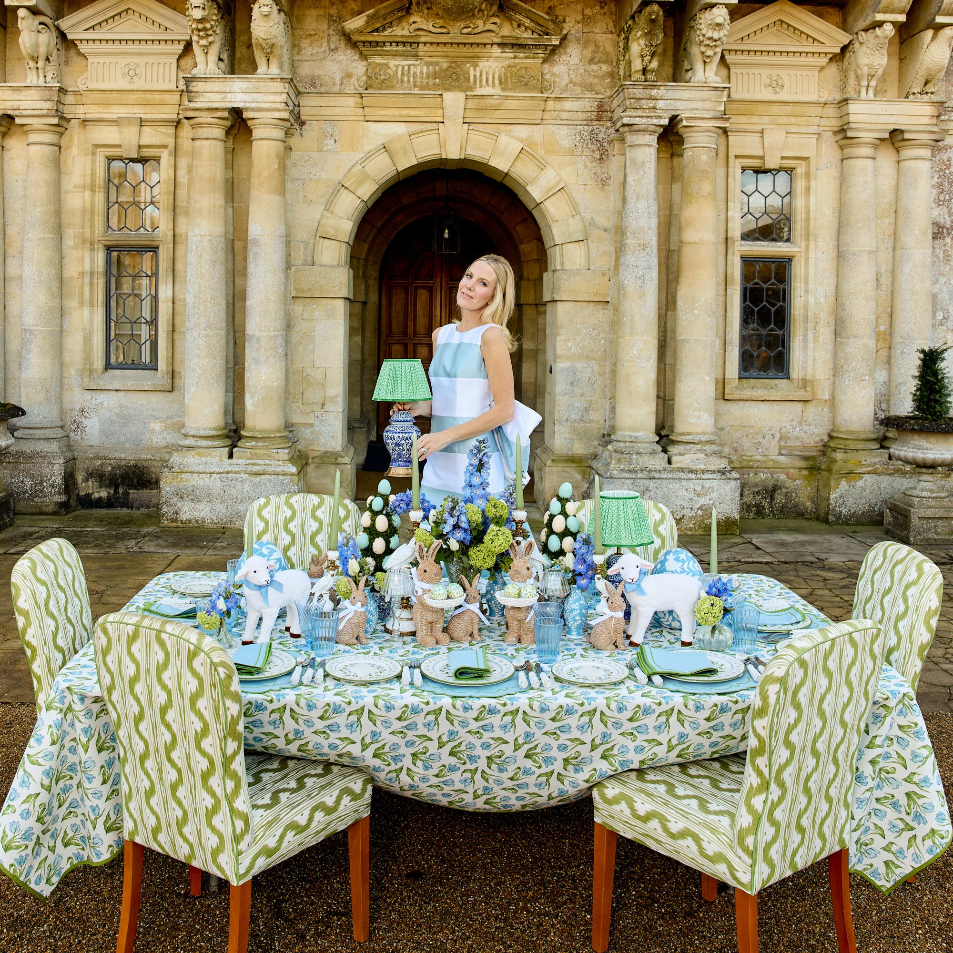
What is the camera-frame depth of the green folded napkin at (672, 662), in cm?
295.1
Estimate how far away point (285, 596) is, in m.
3.13
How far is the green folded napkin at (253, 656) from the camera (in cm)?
294.9
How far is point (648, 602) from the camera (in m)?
3.13
